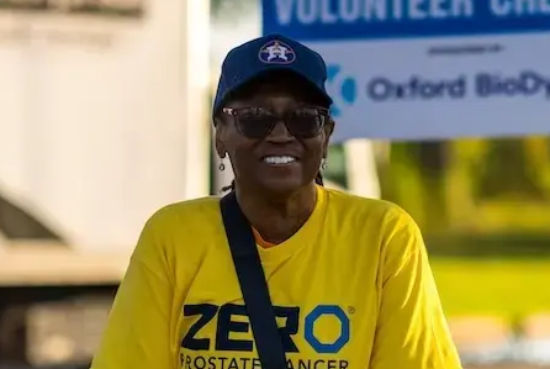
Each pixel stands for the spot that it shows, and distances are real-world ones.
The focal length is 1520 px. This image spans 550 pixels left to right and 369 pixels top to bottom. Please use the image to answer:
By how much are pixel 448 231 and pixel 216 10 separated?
7272 millimetres

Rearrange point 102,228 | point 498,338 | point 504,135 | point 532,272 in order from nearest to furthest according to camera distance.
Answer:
point 504,135, point 102,228, point 498,338, point 532,272

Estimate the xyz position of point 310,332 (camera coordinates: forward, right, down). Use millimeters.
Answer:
(2833, 65, 275)

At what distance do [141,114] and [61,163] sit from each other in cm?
75

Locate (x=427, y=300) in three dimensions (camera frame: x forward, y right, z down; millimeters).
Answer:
(2910, 292, 222)

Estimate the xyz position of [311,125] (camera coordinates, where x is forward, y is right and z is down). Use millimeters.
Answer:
(2922, 70, -114)

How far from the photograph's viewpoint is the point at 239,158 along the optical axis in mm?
2937

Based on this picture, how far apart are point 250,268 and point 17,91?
9.67 metres

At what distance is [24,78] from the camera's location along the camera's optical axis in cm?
1231

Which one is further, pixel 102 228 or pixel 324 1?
pixel 102 228

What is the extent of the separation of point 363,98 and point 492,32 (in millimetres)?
554

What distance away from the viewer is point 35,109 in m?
12.3

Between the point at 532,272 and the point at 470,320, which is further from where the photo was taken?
the point at 532,272

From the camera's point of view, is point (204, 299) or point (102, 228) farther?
point (102, 228)

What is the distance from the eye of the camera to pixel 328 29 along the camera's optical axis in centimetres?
585

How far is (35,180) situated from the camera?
12.2 m

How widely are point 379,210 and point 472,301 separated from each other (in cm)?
1762

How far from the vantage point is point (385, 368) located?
2.86 m

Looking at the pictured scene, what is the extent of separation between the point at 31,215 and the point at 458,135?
23.0 feet

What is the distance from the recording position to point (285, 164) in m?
2.90

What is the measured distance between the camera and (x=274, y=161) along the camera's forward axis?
290cm

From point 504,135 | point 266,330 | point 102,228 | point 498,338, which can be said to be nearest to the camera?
point 266,330

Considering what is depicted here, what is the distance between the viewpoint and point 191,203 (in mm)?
3016
